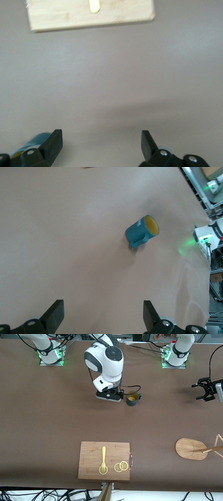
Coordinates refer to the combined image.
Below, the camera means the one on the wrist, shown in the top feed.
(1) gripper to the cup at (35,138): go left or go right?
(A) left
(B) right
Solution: A
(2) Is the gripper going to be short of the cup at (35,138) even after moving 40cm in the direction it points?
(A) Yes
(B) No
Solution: B
